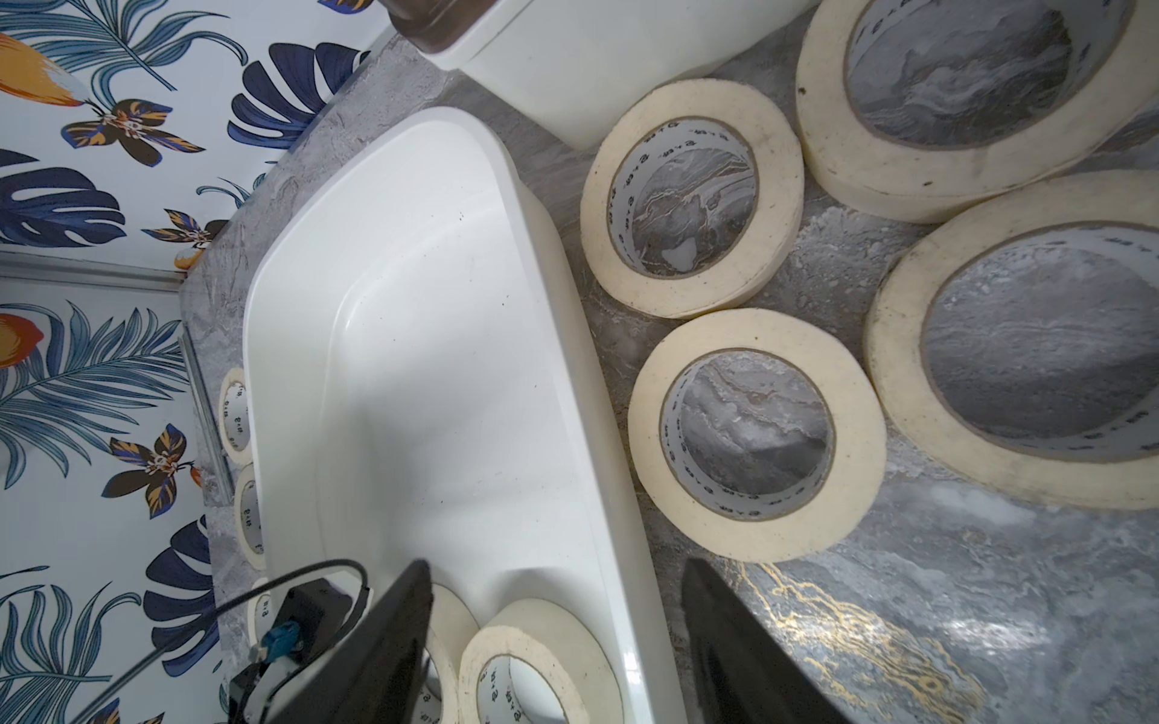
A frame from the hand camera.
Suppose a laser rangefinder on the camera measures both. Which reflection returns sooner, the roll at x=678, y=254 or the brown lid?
The brown lid
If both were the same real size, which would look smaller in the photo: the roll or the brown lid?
The roll
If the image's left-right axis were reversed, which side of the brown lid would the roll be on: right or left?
Left
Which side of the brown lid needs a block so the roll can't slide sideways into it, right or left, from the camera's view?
Right
